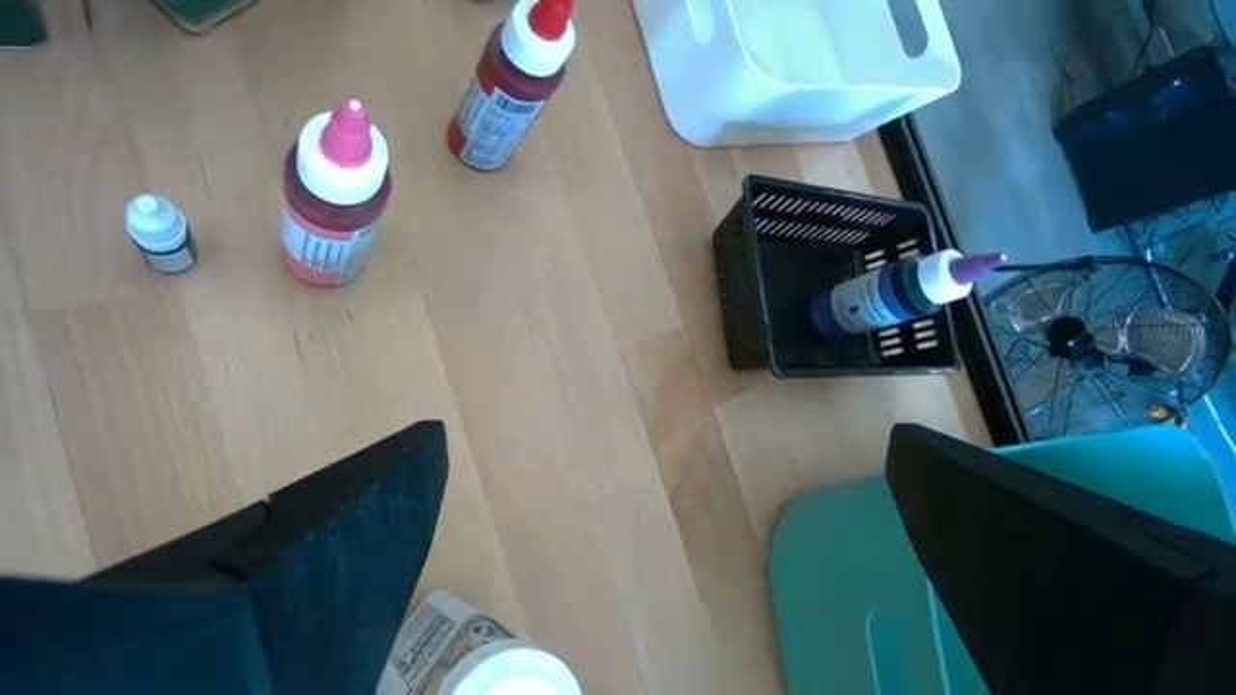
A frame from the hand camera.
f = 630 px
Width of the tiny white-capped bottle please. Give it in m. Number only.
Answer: 0.019
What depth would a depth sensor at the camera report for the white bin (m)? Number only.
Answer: 0.481
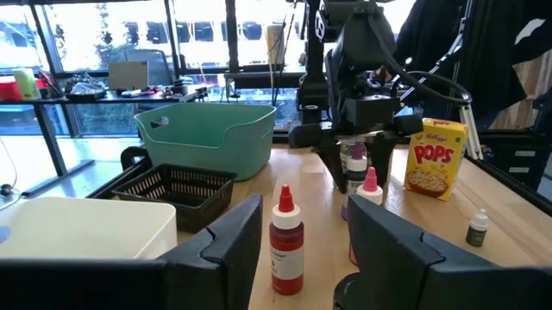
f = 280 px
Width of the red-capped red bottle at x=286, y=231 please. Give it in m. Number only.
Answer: 0.032
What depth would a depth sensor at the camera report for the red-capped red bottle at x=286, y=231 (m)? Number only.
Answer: 0.265
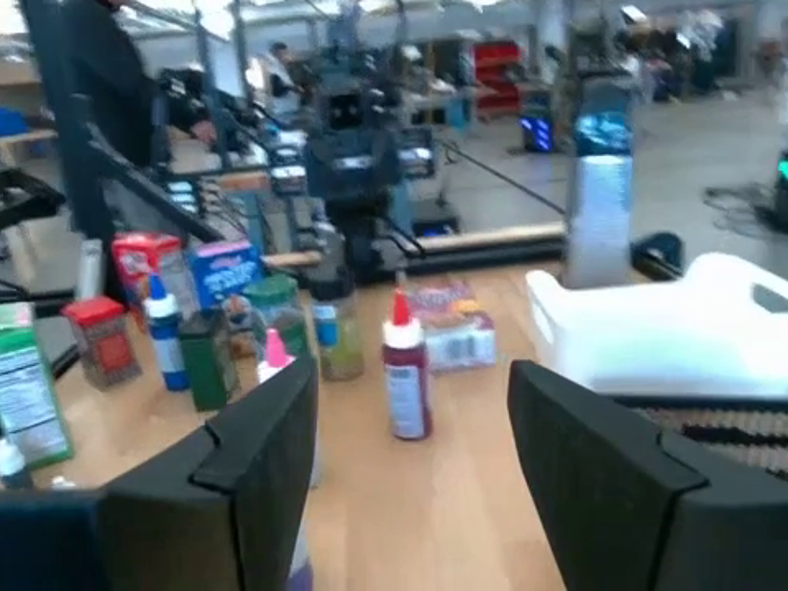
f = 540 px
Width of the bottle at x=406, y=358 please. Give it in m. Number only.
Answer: 0.032
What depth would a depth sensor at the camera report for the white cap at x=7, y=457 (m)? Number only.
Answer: 0.399
